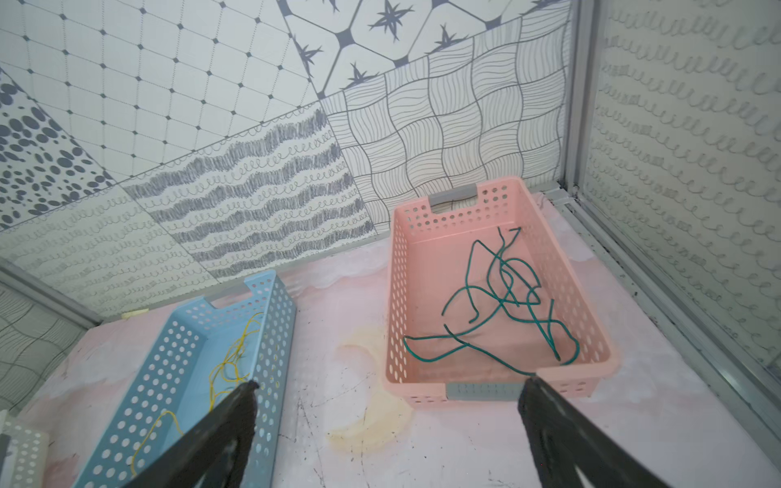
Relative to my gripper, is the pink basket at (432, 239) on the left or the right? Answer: right
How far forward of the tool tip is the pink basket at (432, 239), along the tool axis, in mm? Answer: 388 millimeters
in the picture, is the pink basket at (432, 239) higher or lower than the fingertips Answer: higher
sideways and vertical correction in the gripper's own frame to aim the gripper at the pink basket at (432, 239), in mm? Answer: right by 81 millimeters; down by 138 millimeters
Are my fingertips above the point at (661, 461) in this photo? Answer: yes
